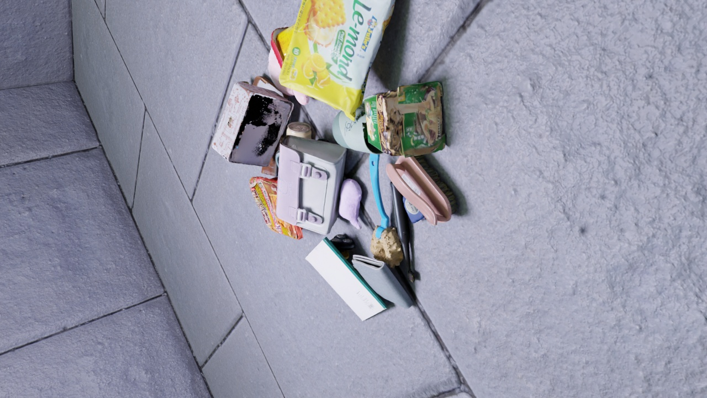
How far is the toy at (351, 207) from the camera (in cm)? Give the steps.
Endpoints: (351, 178), (351, 224)
Real size ≈ 10.1 cm
Size in the image = 224 - 178 = 46 px
Focal length ≈ 510 px
Distance from the camera = focal length × real size / size in the image = 510 × 10.1 / 46 = 112.0 cm
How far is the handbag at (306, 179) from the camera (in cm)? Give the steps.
Endpoints: (310, 139), (310, 231)
Real size ≈ 20.6 cm
Size in the image = 231 - 139 = 92 px
Distance from the camera = focal length × real size / size in the image = 510 × 20.6 / 92 = 114.2 cm
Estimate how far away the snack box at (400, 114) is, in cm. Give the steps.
Endpoints: (365, 119), (443, 119)
Real size ≈ 13.4 cm
Size in the image = 443 - 365 = 78 px
Distance from the camera = focal length × real size / size in the image = 510 × 13.4 / 78 = 87.6 cm
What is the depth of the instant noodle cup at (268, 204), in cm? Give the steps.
Endpoints: (258, 176), (289, 237)
Real size ≈ 17.7 cm
Size in the image = √((289 - 258)² + (237 - 176)²) = 68 px
Distance from the camera = focal length × real size / size in the image = 510 × 17.7 / 68 = 132.8 cm
